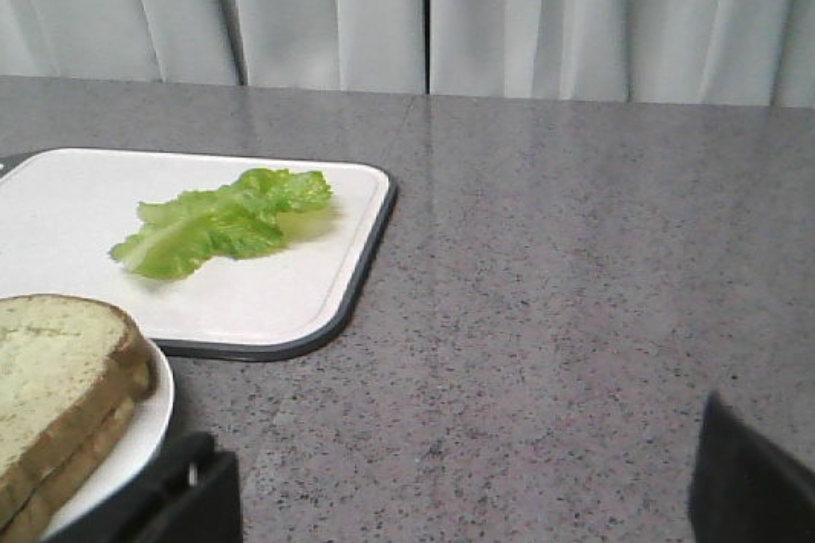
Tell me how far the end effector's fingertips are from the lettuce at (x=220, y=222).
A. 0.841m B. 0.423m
B. 0.423m
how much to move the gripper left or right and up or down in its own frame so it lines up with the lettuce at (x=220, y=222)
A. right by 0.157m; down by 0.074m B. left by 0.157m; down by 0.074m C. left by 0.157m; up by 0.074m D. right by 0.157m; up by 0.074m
B. left by 0.157m; down by 0.074m
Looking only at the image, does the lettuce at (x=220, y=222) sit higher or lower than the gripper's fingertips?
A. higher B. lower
A. higher
